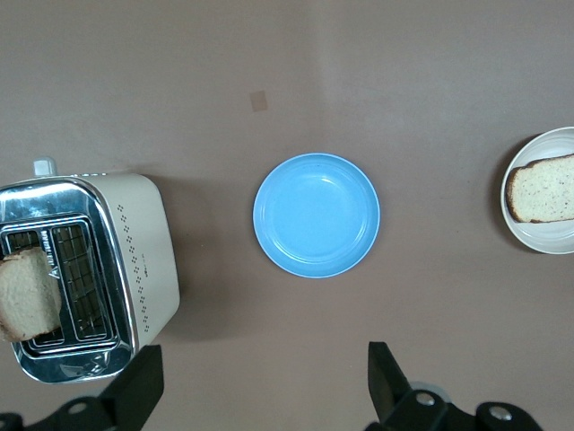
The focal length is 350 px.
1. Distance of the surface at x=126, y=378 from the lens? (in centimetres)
The surface at x=126, y=378 sits 12.1 centimetres from the camera.
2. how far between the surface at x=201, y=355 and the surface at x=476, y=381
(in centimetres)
The real-world distance between the surface at x=201, y=355 and the surface at x=476, y=381 is approximately 48.8 centimetres.
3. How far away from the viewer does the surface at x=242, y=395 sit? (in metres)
The camera sees the surface at x=242, y=395 at a depth of 0.618 metres.
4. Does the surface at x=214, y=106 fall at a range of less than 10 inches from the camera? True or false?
False.
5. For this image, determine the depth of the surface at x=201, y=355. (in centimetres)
The distance from the camera to the surface at x=201, y=355 is 60.7 centimetres.
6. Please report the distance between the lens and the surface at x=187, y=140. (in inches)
The distance between the lens and the surface at x=187, y=140 is 21.7 inches.
